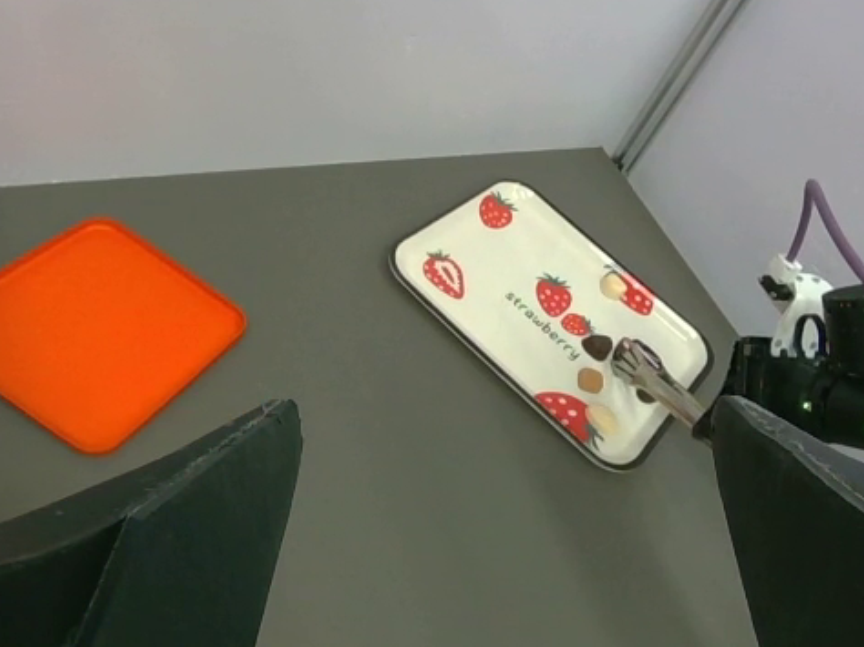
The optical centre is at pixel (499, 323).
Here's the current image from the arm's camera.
What is the position of the orange lid in inches, measured from the camera along the axes x right, y down, z forward? (-13.8, 0.2, 23.9)
